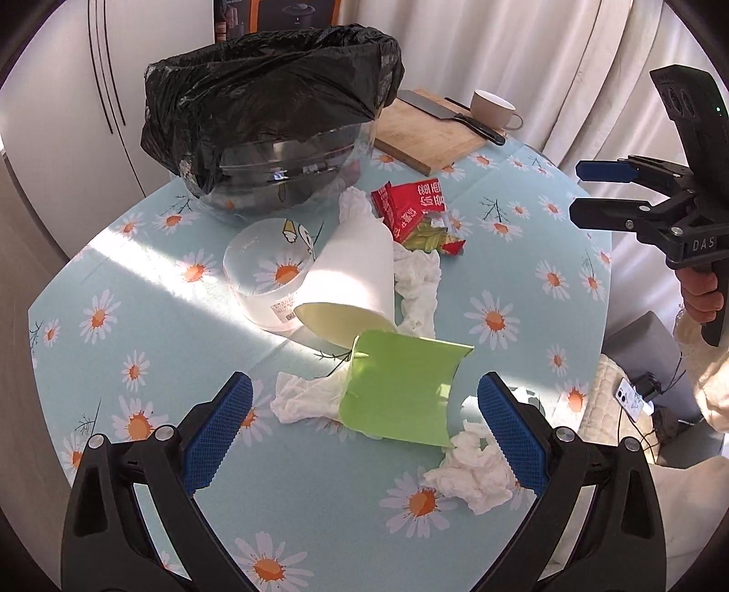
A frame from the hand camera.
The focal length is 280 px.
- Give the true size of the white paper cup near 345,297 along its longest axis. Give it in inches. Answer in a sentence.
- I'd say 3.9 inches.
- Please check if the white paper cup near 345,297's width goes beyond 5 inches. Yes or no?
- No.
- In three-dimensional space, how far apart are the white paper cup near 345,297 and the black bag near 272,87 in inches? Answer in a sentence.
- The distance is about 5.8 inches.
